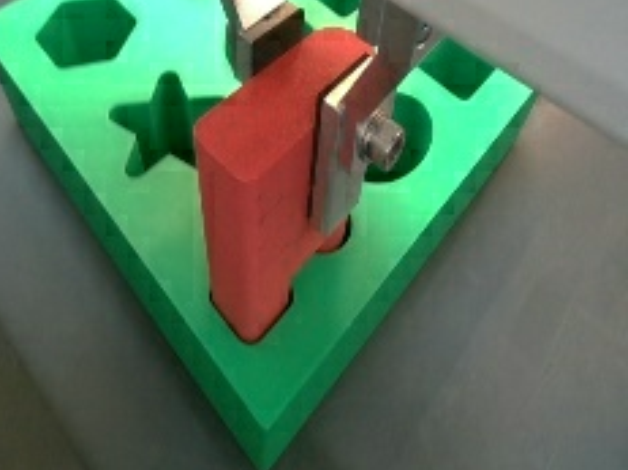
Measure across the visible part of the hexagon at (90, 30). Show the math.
Real span ≈ 5.3 cm
Edges: (38, 39), (135, 23)
Span in pixels = √((135 − 38)² + (39 − 23)²) = 98 px
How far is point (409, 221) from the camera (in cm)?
18.1
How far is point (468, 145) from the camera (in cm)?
20.2
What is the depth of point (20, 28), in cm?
23.1
